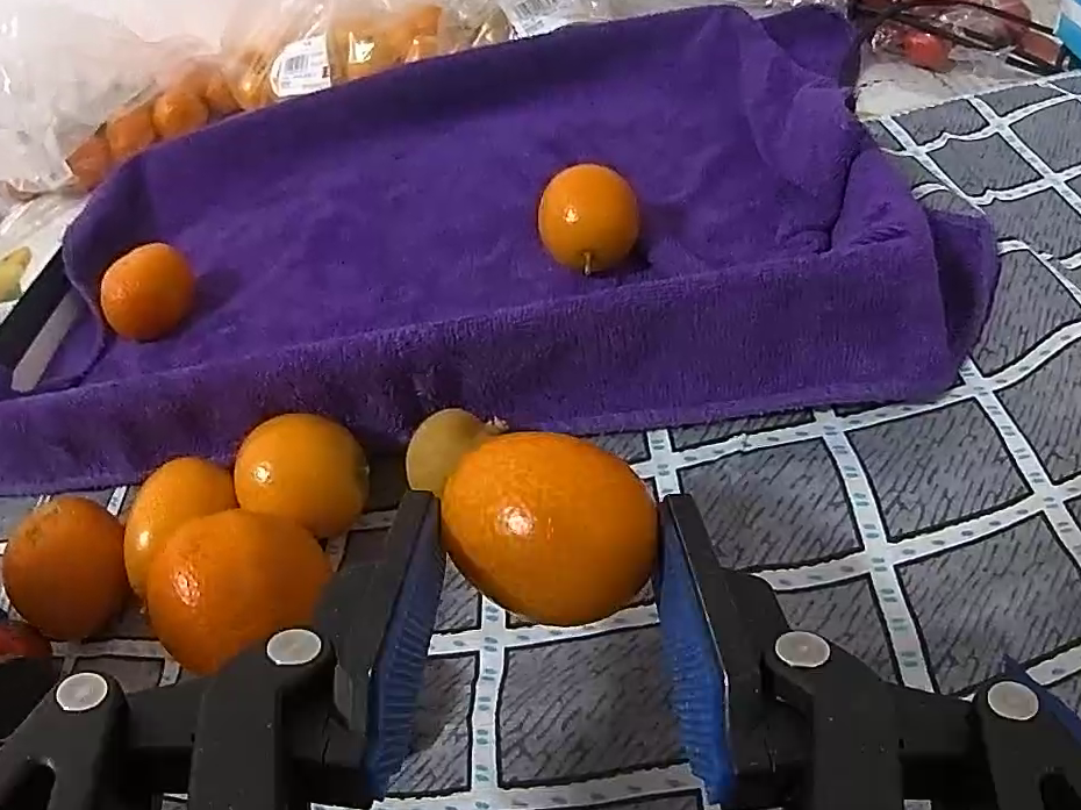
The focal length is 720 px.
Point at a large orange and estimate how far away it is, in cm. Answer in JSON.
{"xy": [550, 523], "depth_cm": 10.0}
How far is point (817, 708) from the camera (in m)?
0.066
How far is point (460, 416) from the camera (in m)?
0.164
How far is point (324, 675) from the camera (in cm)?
7.3
